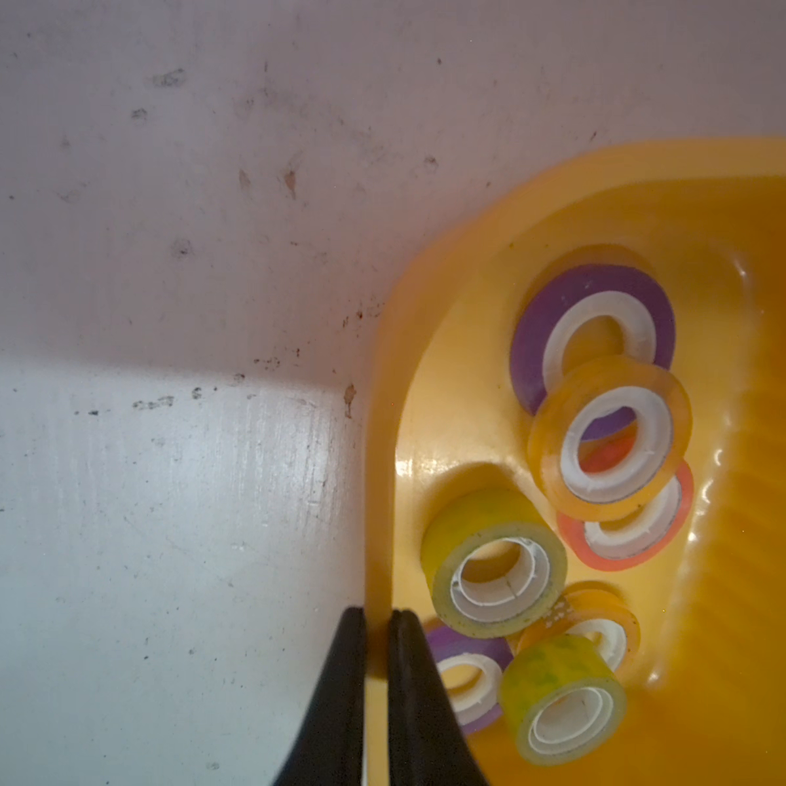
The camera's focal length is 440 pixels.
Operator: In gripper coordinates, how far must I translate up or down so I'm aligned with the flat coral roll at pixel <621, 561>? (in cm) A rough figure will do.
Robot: down 5 cm
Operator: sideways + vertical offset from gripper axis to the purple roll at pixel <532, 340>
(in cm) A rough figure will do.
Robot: right 5 cm, up 4 cm
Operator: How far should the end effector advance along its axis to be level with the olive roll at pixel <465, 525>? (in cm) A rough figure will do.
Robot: 5 cm
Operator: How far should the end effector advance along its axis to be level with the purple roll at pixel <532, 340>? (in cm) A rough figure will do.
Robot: 7 cm
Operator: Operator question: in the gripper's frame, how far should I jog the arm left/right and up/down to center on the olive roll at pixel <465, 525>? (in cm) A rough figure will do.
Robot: right 3 cm, down 2 cm
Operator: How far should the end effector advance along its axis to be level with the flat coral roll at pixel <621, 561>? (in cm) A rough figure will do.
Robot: 7 cm
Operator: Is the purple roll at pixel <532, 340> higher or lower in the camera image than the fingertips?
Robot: higher
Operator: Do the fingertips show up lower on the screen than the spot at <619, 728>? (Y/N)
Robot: N
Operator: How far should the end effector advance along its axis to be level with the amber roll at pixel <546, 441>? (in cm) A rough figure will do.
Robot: 6 cm
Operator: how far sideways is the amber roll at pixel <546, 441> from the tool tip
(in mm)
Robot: right 57 mm
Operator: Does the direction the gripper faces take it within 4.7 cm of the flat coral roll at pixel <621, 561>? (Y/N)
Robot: N
